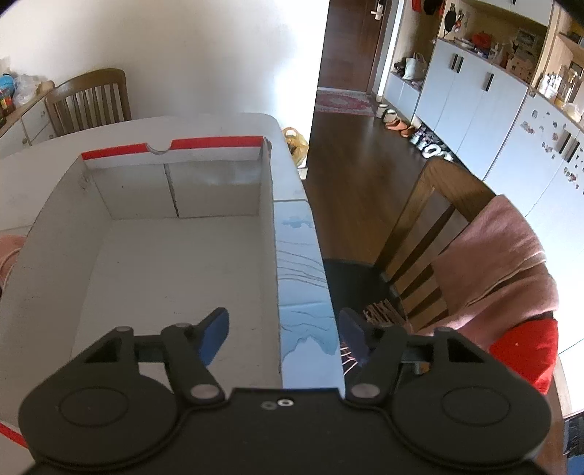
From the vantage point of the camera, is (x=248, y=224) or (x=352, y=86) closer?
(x=248, y=224)

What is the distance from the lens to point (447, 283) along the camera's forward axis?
0.46m

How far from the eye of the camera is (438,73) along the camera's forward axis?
1576mm

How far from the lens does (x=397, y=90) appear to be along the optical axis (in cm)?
218.4

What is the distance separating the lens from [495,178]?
1.32 metres

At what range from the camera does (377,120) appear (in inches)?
87.73

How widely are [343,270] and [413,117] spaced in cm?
210.4

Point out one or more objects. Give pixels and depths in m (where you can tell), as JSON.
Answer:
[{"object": "open cardboard box", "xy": [66, 205], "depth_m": 0.202}, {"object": "pink blanket", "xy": [504, 256], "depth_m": 0.329}, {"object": "wooden chair", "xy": [420, 219]}]

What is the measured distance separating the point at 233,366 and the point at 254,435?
182mm

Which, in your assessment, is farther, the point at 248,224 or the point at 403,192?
the point at 403,192

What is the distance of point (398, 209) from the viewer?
4.799 feet

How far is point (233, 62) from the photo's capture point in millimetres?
930

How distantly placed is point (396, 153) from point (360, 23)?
149.9 centimetres

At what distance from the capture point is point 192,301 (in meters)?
0.24

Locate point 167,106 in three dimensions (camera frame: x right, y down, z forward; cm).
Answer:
(-55.2, -64.4, 102.0)

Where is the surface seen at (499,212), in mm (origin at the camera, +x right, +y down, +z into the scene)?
(346, -61, 349)

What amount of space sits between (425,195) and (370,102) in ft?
8.09

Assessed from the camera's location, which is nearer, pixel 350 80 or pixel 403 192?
pixel 403 192
